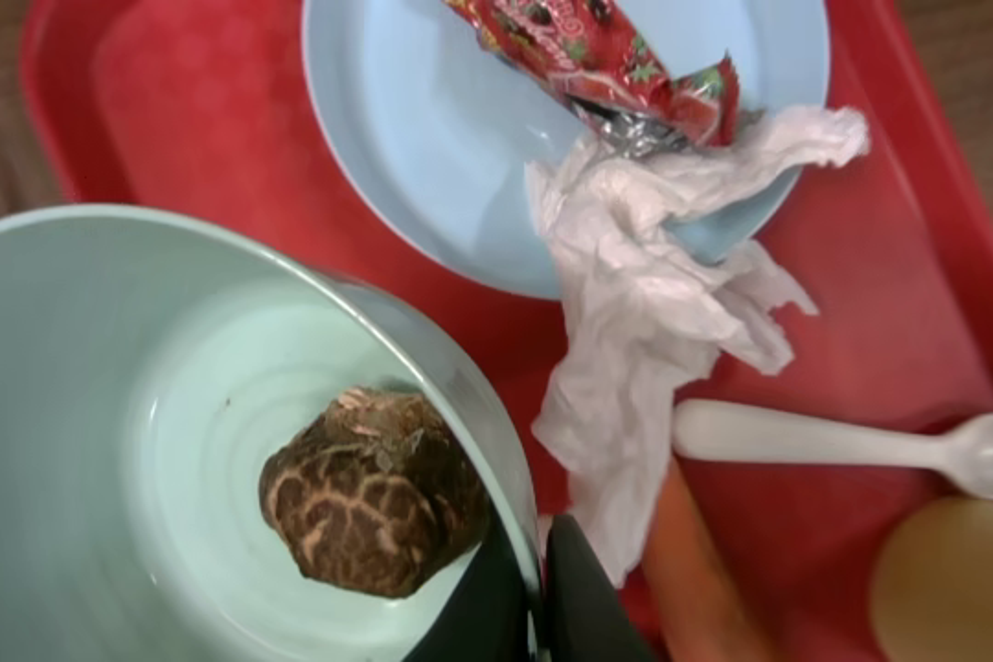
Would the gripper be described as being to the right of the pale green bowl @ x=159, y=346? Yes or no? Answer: Yes
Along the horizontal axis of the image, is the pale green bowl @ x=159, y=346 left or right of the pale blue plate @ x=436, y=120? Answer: Left
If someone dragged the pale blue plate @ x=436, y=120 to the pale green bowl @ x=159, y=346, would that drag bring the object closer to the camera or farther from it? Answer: Closer
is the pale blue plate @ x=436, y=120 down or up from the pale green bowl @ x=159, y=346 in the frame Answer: Up
